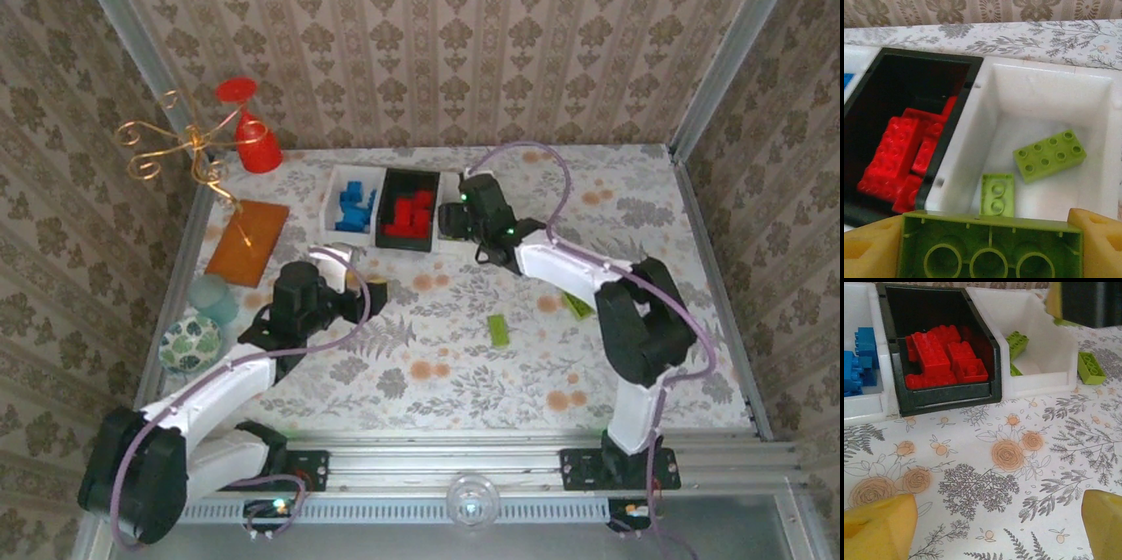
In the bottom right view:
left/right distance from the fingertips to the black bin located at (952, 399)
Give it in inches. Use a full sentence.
To be in line with the black bin located at (952, 399), the fingertips should slide 2.0 in left.

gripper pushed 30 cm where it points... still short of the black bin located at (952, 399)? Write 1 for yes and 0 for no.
0

